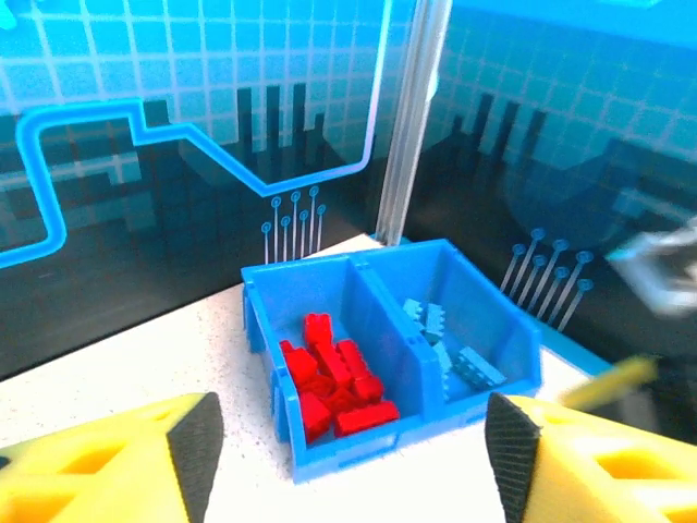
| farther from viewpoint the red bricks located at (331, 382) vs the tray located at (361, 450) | The red bricks |
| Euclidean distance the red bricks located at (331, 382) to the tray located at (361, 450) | 9.7 cm |
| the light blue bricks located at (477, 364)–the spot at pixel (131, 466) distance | 53.4 cm |
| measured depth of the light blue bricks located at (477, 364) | 54.5 cm |
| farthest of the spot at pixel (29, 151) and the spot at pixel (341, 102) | The spot at pixel (341, 102) |
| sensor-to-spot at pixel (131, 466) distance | 6.0 cm |
